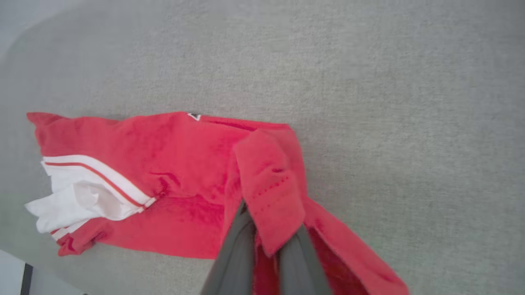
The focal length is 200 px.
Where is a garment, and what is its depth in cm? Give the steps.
Pixel: (154, 174)
Opposite edges: (211, 258), (227, 119)
Span in pixels = sqrt((227 - 211)^2 + (258 - 119)^2) = 140 px
Actual span: about 13.1 cm
Depth = focal length * actual span / span in pixels = 200 * 13.1 / 140 = 18.7 cm
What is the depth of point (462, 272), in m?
0.134
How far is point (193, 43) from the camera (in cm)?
23.7
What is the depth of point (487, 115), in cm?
14.8
